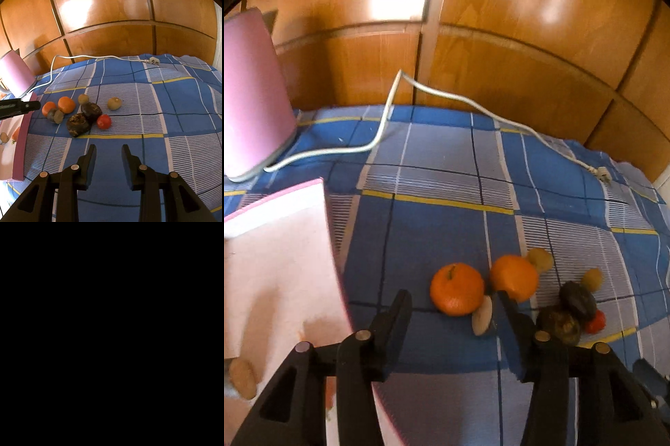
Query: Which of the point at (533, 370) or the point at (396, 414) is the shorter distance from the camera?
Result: The point at (533, 370).
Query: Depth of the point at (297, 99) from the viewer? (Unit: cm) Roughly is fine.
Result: 29 cm.
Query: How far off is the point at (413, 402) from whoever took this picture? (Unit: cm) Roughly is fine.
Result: 11 cm.
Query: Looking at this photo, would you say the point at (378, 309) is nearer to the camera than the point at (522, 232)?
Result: Yes.
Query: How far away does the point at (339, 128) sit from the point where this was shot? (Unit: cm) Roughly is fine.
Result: 26 cm.
